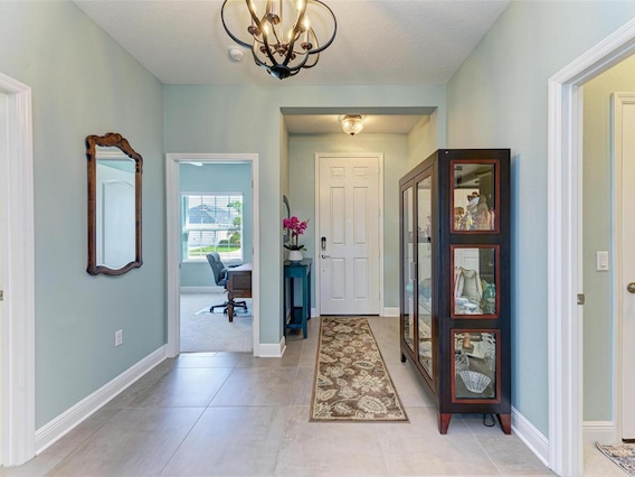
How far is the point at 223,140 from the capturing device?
330 centimetres

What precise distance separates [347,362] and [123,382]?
1930mm

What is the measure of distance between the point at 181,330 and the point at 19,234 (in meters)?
2.84

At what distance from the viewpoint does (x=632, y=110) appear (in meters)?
1.77

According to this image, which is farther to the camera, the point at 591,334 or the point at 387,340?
the point at 387,340

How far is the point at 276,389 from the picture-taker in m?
2.61

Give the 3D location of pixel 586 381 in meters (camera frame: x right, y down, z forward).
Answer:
(1.58, 0.84, 1.79)

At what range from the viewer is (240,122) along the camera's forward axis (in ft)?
10.8

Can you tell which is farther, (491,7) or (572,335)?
(491,7)

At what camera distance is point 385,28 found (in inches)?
90.4

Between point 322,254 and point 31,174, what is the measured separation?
3.40m

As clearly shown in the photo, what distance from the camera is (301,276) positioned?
12.2ft

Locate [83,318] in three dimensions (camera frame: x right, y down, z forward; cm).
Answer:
(-160, 55, 225)

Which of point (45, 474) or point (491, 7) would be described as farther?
point (491, 7)

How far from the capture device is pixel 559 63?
1580 mm

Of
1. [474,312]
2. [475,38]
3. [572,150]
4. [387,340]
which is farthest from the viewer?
[387,340]

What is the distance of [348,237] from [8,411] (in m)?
3.78

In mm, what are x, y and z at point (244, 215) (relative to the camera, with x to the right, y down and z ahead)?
(-1681, -531, 7429)

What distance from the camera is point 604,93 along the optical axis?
1.78 m

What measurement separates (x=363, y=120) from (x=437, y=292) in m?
2.81

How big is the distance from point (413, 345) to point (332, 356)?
3.02 ft

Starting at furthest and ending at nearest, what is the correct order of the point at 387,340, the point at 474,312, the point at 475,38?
1. the point at 387,340
2. the point at 475,38
3. the point at 474,312

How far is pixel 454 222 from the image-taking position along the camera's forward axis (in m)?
1.94
